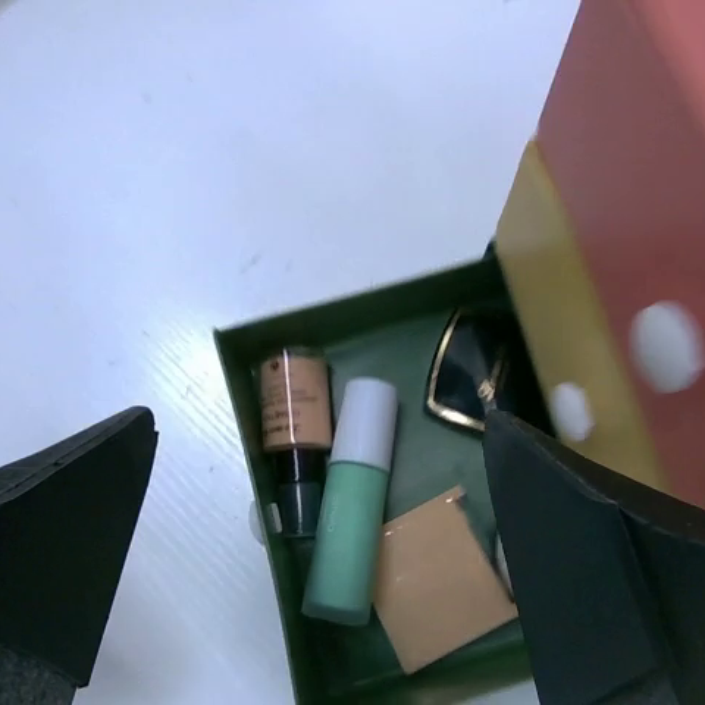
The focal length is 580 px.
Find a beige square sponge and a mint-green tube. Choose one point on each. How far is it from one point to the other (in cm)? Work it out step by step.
Beige square sponge: at (439, 577), depth ≈ 28.7 cm
Mint-green tube: at (347, 507), depth ≈ 27.4 cm
Difference across the image ≈ 6.1 cm
Depth difference = 28.7 − 27.4 = 1.3 cm
Total distance = √(difference across the image² + depth difference²) = √(6.1² + 1.3²) = 6.2 cm
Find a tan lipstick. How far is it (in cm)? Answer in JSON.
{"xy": [294, 404], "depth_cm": 29.4}
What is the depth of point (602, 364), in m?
0.181
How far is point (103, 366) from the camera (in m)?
0.345
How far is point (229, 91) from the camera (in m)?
0.404
